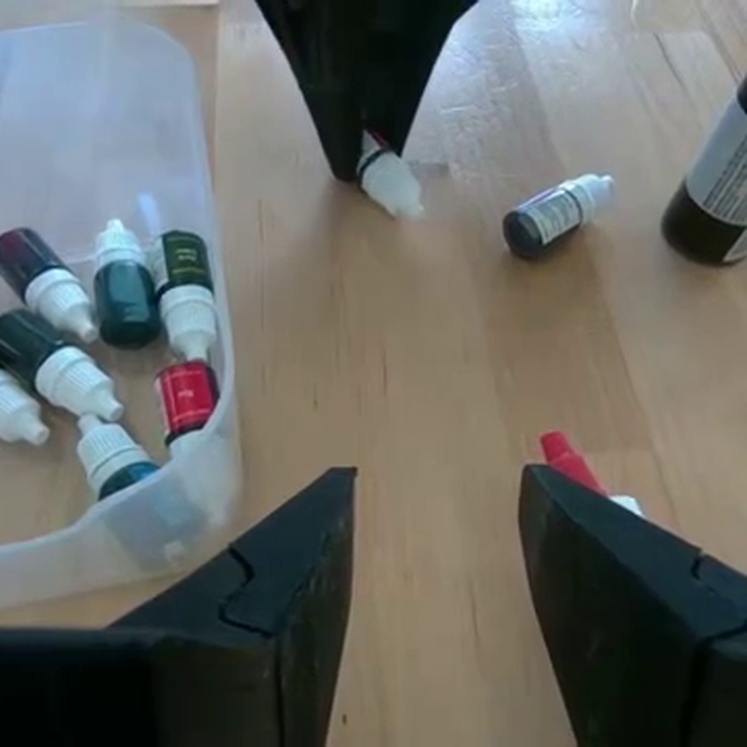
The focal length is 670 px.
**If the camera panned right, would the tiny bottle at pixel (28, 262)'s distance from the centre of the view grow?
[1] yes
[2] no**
1

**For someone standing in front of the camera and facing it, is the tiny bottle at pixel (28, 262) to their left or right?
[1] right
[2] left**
1

